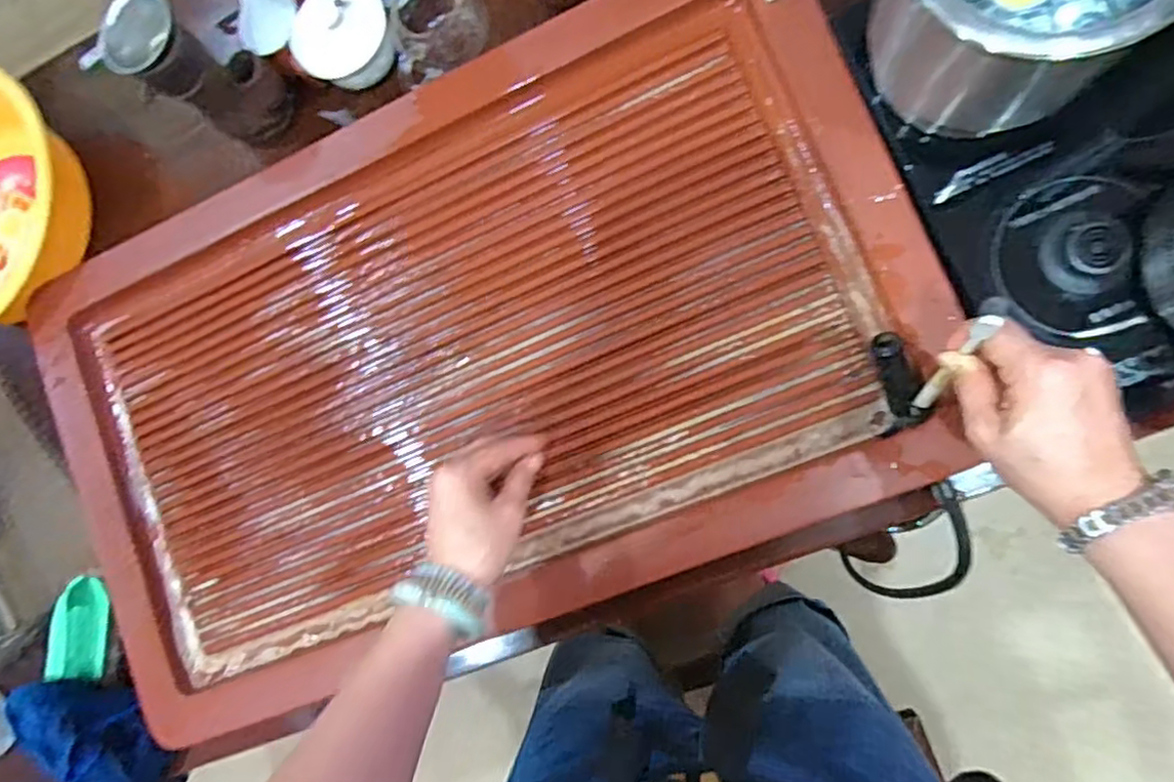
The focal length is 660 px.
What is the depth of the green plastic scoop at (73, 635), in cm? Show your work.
Edges: (87, 575), (76, 681)
Actual span ≈ 10.4 cm
Span in the image = sqrt((87 - 76)^2 + (681 - 575)^2) = 107 px
Distance from the camera = focal length * actual span / span in the image = 660 * 10.4 / 107 = 64.1 cm
